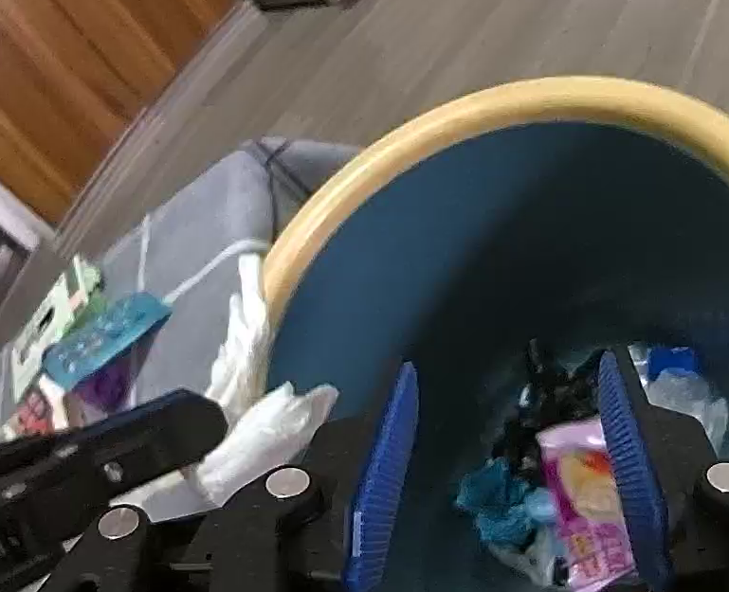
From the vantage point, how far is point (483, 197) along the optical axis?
1.030 feet

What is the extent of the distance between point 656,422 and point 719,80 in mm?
586

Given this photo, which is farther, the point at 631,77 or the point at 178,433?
the point at 631,77

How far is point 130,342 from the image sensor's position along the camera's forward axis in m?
0.368

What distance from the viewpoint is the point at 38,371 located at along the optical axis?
43.9 centimetres

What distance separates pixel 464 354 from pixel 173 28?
94.3 cm

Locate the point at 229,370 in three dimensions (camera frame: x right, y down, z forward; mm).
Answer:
(-43, 24, 180)

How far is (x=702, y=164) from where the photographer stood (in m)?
0.203

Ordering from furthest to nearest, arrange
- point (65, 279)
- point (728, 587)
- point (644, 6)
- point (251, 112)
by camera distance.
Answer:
point (251, 112)
point (644, 6)
point (65, 279)
point (728, 587)

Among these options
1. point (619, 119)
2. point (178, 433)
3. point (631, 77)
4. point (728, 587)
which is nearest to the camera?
point (728, 587)

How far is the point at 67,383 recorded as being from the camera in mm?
341

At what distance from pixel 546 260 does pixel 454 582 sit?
0.734 feet

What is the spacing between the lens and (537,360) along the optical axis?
0.402m

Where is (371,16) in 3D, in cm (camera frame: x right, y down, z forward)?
(-0.6, -48.3, 94.1)

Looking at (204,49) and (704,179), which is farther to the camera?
(204,49)

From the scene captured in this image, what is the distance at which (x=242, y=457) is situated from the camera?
153 millimetres

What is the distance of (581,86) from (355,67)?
691 millimetres

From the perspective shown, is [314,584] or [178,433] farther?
[178,433]

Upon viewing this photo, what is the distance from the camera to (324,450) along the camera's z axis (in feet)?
0.313

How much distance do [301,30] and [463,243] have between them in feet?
2.879

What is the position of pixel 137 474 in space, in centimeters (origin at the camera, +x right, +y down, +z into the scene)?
(-6.3, 4.8, 14.5)

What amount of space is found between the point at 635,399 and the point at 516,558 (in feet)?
0.988

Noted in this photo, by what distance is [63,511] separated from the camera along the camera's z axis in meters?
0.114
